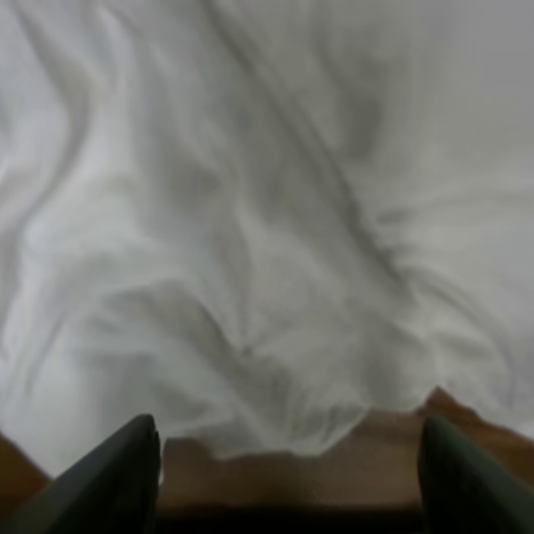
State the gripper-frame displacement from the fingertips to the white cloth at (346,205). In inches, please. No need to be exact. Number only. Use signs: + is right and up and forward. [1, 1, 3]
